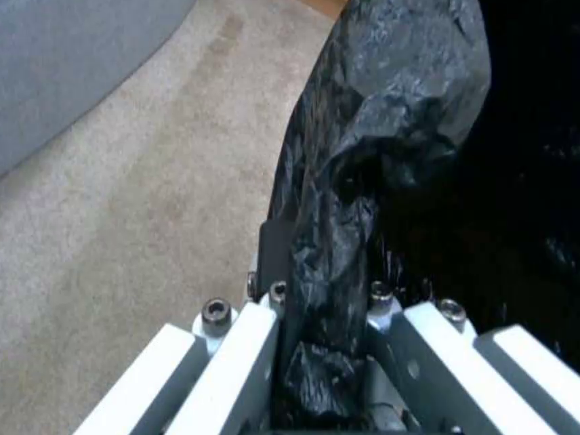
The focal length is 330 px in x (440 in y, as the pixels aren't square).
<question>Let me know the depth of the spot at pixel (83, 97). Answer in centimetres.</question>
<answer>52.2 centimetres</answer>
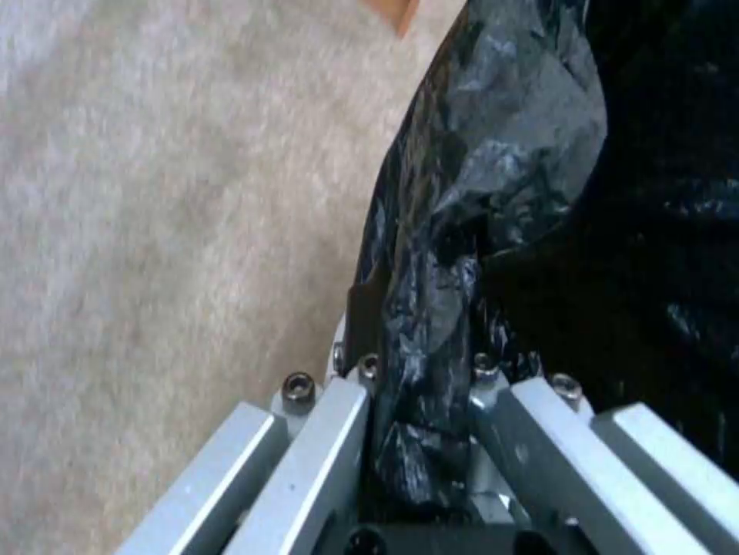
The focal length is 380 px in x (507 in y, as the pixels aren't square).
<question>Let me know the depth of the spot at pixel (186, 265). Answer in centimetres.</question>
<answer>34.7 centimetres</answer>
